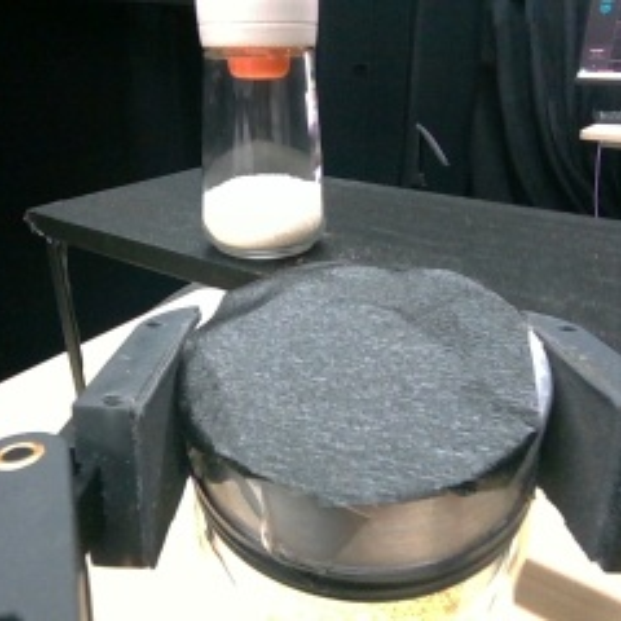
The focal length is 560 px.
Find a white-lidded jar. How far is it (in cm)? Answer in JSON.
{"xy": [257, 32], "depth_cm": 24.3}
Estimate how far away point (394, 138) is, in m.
1.697
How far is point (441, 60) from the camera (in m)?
1.740
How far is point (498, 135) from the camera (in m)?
2.190
